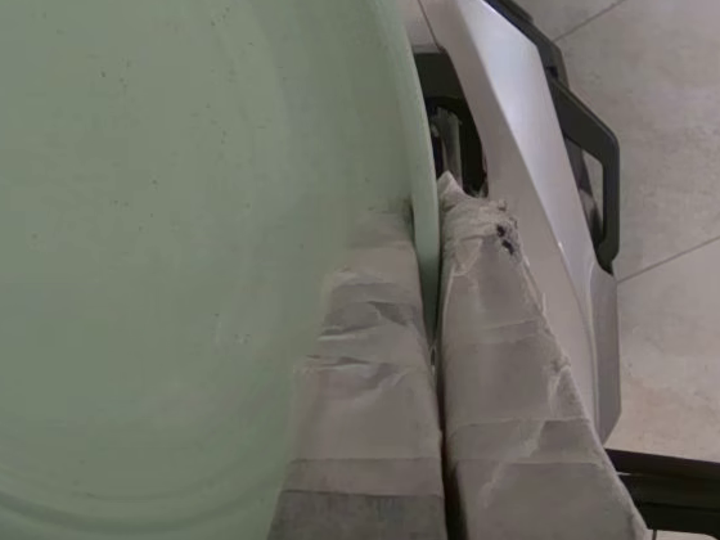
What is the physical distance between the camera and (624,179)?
1.093m

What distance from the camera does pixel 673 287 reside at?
44.53 inches

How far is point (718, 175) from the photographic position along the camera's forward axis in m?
1.054

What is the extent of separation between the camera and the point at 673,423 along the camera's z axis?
121.4 centimetres

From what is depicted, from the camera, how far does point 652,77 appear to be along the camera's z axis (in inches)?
40.59

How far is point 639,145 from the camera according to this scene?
1069 millimetres

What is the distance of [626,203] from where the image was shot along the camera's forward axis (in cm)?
110.3

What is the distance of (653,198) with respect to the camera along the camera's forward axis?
1.092 m

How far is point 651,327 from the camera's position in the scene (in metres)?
1.165
